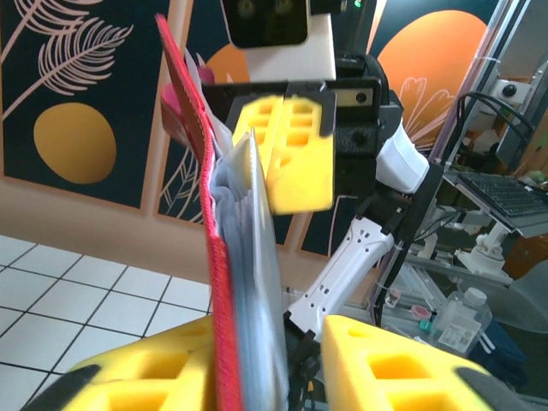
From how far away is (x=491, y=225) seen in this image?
4.142ft

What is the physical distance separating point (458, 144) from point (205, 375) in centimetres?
74.7

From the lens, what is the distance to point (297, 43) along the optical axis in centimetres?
17.6

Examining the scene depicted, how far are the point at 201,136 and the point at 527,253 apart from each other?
4.00 meters

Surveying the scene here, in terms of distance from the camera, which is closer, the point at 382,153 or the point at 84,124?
the point at 382,153

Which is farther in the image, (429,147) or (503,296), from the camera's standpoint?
(503,296)

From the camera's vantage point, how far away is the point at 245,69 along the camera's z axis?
675 mm

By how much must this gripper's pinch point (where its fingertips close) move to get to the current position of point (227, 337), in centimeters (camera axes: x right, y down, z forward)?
(-1.0, -0.8, -2.6)

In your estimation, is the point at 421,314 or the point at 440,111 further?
the point at 421,314

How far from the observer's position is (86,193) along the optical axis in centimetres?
77.5

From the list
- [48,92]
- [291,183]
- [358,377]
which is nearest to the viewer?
[358,377]

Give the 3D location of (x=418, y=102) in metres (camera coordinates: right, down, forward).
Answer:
(0.304, -0.219, 0.700)

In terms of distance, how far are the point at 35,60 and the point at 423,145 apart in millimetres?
820

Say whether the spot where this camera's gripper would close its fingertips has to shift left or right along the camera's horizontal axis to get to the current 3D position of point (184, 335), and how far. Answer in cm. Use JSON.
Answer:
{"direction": "left", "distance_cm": 2.1}

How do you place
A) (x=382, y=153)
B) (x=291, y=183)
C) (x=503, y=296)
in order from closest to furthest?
1. (x=291, y=183)
2. (x=382, y=153)
3. (x=503, y=296)

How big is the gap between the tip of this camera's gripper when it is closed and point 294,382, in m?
0.46

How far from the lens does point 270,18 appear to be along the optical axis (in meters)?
0.17

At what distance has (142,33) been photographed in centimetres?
65.2

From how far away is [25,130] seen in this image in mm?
721

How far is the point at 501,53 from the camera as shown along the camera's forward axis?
0.63 m

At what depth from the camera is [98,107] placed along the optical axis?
705mm

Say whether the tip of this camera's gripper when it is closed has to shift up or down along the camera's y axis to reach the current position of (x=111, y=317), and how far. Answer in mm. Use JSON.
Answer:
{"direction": "down", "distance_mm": 167}

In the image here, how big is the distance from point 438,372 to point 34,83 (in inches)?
33.79

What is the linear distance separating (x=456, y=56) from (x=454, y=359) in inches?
29.97

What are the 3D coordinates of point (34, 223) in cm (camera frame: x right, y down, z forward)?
(-56.4, 3.9, 79.6)

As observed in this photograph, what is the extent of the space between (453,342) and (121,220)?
82.5 cm

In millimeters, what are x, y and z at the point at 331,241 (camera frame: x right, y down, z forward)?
(143, 81, 816)
